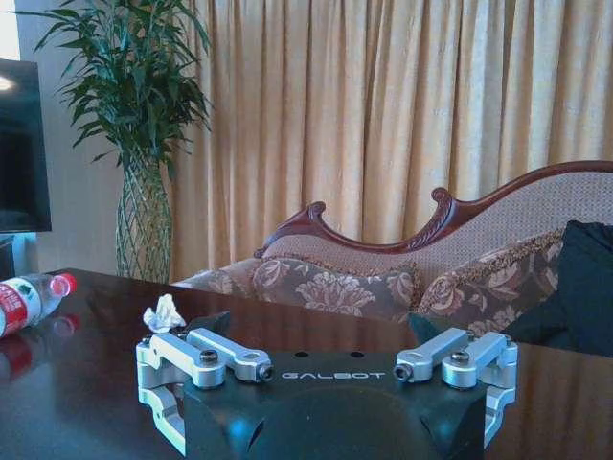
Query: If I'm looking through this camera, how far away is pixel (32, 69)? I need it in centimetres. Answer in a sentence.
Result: The depth is 207 cm.
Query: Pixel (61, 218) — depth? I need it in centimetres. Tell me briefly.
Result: About 251 cm.
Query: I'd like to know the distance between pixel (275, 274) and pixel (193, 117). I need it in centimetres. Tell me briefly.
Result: 141 cm
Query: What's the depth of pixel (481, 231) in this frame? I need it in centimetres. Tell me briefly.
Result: Close to 149 cm.
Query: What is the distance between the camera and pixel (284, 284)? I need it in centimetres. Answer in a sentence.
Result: It's roughly 157 cm from the lens.
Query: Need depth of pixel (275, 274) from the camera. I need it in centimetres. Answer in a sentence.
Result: It's roughly 160 cm from the lens.
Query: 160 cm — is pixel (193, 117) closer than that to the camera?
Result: no
